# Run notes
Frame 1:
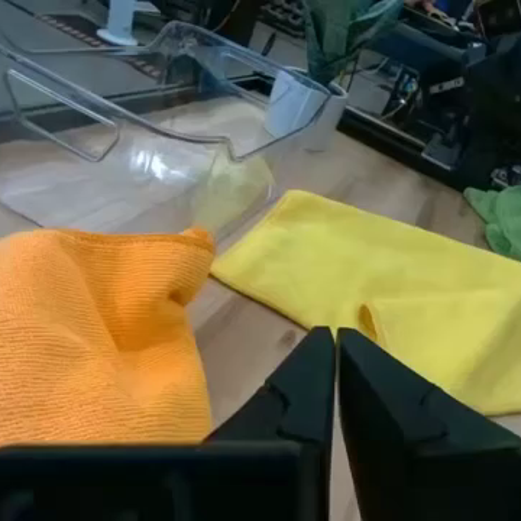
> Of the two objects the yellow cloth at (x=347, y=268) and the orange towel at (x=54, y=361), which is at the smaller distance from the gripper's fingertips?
The orange towel
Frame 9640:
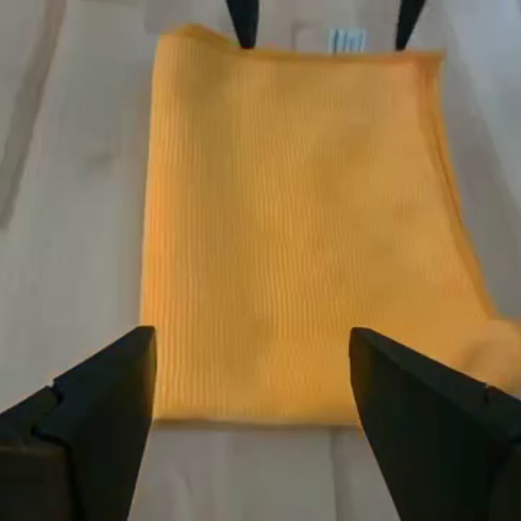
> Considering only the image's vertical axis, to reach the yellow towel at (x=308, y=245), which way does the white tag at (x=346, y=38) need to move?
Down
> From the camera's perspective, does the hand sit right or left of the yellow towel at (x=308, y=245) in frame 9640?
Left
